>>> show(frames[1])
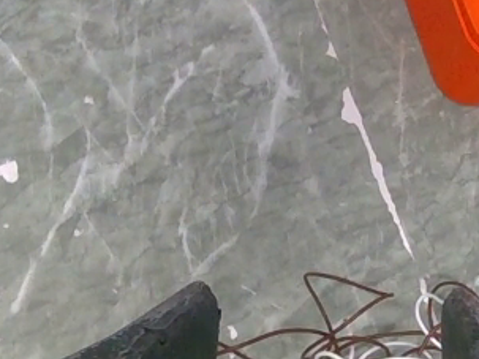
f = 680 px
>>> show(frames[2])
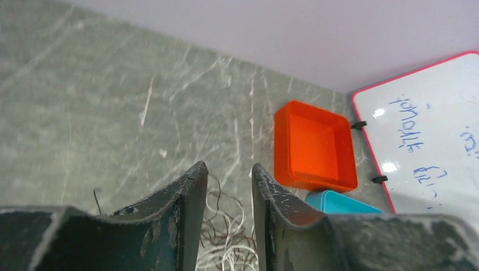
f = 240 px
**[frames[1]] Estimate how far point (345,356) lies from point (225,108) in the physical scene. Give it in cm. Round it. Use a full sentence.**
Point (225,108) and point (345,356) sit about 14 centimeters from each other.

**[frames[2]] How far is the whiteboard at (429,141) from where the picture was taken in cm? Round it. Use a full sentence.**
The whiteboard at (429,141) is at a depth of 59 centimeters.

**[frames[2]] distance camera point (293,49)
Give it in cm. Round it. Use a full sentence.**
Relative to the camera, point (293,49) sits at a depth of 58 centimeters.

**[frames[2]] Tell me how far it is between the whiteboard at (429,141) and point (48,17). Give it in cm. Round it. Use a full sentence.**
Measured point to point, the whiteboard at (429,141) and point (48,17) are 86 centimeters apart.

